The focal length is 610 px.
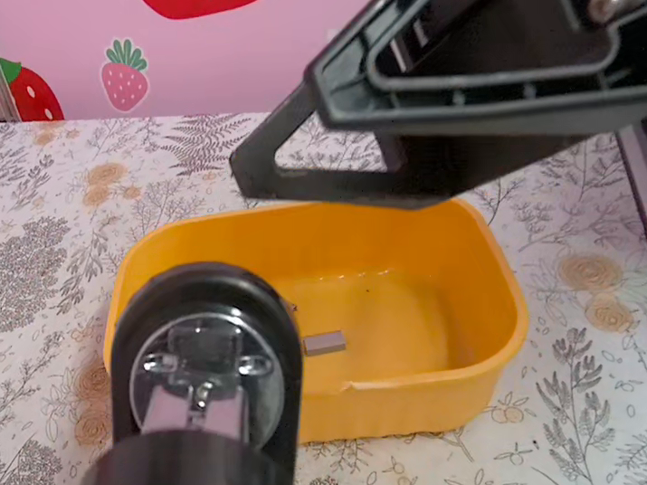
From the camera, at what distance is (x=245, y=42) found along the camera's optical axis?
0.726 m

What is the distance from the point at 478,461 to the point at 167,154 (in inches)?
17.20

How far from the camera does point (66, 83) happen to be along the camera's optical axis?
78.9 centimetres

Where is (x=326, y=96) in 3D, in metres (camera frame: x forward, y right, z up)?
(0.147, -0.001, 0.031)

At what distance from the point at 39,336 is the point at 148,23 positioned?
41.8cm

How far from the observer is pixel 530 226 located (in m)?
0.526

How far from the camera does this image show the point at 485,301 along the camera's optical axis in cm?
40.8

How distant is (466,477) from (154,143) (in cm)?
47.4

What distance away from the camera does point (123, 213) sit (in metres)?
0.575

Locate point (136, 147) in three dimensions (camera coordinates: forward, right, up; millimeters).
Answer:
(670, -217, 100)

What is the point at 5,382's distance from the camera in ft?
1.372

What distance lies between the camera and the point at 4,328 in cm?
46.3

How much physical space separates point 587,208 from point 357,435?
27.6cm

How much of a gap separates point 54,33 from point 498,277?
0.633 m

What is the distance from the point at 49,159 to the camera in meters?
0.670

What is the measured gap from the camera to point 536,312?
456 millimetres

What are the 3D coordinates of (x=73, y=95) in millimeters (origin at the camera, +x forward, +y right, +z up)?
(799, -348, 190)
